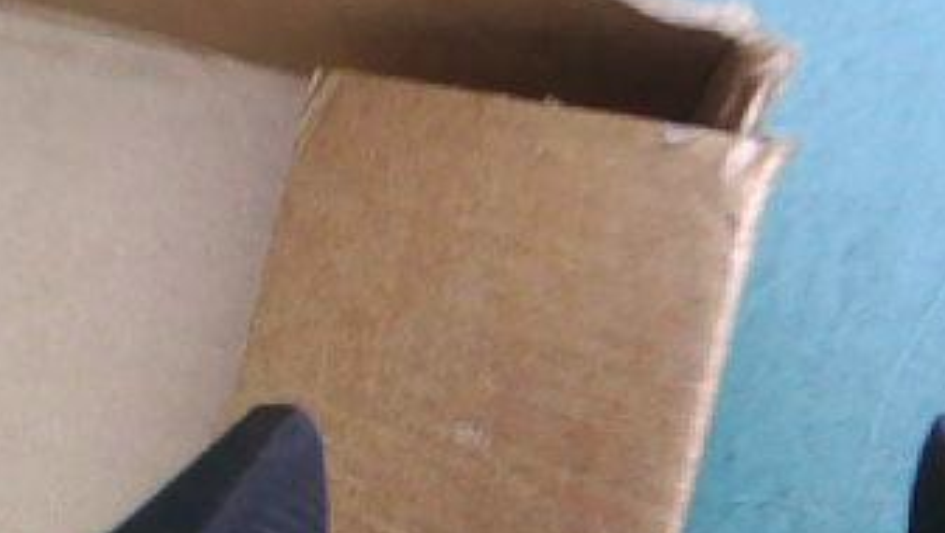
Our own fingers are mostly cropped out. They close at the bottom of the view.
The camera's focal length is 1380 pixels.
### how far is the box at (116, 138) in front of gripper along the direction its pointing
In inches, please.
6.1 in

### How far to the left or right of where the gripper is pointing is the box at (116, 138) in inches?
3.9 in left

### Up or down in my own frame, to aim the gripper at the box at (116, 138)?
down

